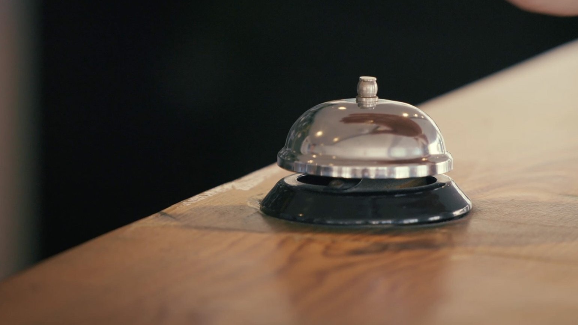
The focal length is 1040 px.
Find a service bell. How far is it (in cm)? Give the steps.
Position in the image: (364, 166)
Edges: (277, 163), (451, 167)
Size in the image = √((451 − 277)² + (167 − 163)²) = 174 px
Physical size ≈ 7.0 cm
Distance = focal length × physical size / size in the image = 1040 × 7.0 / 174 = 41.8 cm
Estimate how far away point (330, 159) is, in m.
0.42
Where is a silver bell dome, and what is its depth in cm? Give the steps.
Position in the image: (365, 139)
Edges: (287, 138), (443, 142)
Size in the image = √((443 − 287)² + (142 − 138)²) = 156 px
Physical size ≈ 6.4 cm
Distance = focal length × physical size / size in the image = 1040 × 6.4 / 156 = 42.7 cm
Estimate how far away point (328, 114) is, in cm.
43.1
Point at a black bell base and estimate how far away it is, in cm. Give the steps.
Position in the image: (365, 200)
Edges: (263, 200), (470, 203)
Size in the image = √((470 − 263)² + (203 − 200)²) = 207 px
Physical size ≈ 8.3 cm
Distance = focal length × physical size / size in the image = 1040 × 8.3 / 207 = 41.7 cm
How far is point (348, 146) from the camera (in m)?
0.42
